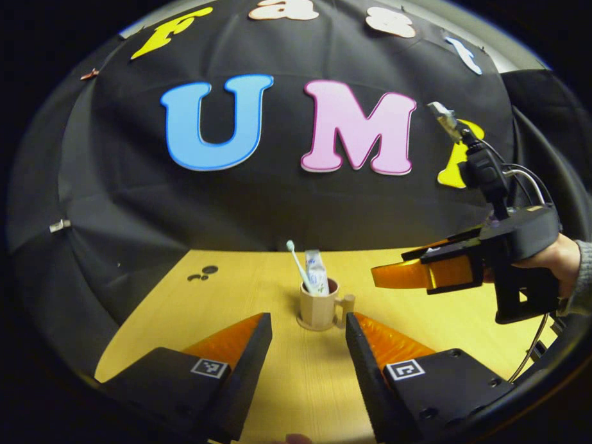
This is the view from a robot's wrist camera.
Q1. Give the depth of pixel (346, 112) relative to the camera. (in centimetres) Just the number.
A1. 47.1

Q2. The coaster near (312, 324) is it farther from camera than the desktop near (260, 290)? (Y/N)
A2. N

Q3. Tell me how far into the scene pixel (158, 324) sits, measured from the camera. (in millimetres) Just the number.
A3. 337

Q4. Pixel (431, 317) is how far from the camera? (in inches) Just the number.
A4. 14.1

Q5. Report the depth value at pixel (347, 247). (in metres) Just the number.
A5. 0.696

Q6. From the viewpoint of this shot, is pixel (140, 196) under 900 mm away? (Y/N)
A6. Y

